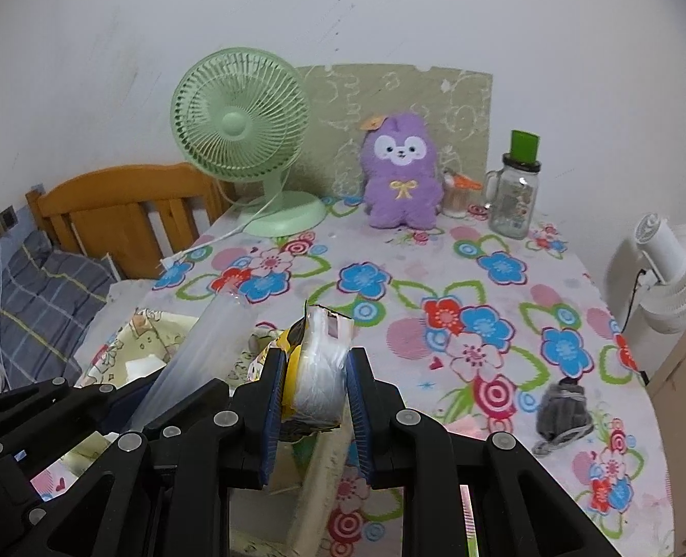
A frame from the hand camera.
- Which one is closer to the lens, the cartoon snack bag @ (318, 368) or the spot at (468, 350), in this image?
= cartoon snack bag @ (318, 368)
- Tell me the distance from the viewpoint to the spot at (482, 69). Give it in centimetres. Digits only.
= 46.8
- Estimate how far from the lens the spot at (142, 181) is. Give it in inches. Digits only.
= 26.3
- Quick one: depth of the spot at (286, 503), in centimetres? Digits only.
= 19.5
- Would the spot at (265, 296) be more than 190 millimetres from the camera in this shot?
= yep
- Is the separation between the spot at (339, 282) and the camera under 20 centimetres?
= nope
